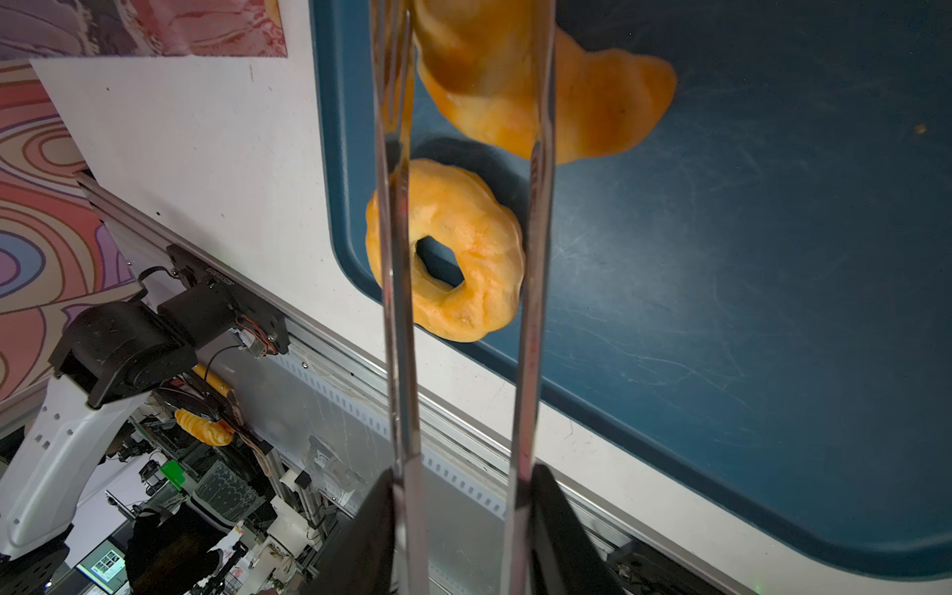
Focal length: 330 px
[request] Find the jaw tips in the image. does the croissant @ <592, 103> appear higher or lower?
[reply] higher
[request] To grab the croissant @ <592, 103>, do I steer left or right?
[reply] right
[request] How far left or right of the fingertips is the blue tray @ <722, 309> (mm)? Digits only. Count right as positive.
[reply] +119
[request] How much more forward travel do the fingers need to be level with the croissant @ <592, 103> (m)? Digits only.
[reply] 0.063
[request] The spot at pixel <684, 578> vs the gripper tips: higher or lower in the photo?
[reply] lower
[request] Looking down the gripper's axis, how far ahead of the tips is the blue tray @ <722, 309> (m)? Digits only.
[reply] 0.074
